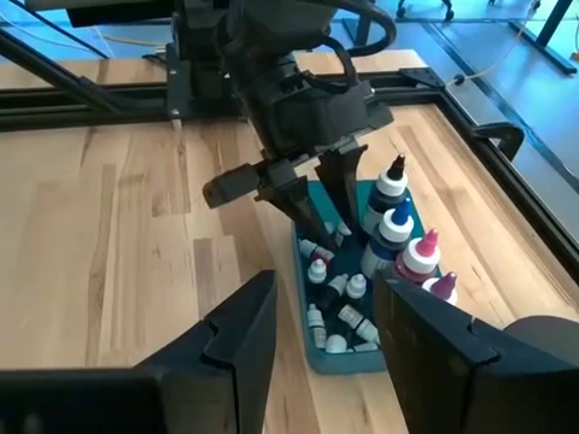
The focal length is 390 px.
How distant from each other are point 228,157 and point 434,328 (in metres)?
0.470

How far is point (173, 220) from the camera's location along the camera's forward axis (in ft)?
1.449

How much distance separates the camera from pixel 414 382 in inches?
3.12

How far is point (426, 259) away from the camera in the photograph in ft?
1.017

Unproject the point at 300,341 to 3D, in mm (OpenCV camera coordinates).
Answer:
(11, 115, 361)

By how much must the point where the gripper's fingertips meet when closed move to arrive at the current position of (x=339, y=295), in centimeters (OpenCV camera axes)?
(3.7, 5.7, 26.9)

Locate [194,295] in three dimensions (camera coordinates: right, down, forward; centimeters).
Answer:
(-9.2, 7.7, 38.2)

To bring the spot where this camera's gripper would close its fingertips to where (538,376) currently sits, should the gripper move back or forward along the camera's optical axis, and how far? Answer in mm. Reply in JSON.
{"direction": "back", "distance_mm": 64}

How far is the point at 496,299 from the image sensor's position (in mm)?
405

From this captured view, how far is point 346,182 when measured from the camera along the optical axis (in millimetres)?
349

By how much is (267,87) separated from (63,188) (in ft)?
0.982

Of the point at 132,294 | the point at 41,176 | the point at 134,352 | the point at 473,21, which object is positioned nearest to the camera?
the point at 134,352

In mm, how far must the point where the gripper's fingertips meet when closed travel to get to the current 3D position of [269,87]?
233

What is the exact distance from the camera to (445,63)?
8.312ft

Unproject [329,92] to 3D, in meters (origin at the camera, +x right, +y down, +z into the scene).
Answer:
(0.029, -0.089, 0.278)

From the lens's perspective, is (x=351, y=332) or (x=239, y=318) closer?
(x=239, y=318)

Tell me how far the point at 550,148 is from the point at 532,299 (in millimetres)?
1959

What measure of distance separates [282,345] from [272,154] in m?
0.172

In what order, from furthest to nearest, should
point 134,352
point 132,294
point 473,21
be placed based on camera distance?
point 473,21 > point 132,294 > point 134,352

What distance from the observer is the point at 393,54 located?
2.366 ft

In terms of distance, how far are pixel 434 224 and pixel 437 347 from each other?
1.396ft

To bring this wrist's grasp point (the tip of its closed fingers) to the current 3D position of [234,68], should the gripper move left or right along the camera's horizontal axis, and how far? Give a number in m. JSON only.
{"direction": "left", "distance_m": 0.055}

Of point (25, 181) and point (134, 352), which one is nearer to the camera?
point (134, 352)

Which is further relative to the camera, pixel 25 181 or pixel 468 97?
pixel 468 97

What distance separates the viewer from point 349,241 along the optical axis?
1.409 feet

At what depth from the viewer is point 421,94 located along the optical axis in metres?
0.624

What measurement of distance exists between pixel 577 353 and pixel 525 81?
2.603m
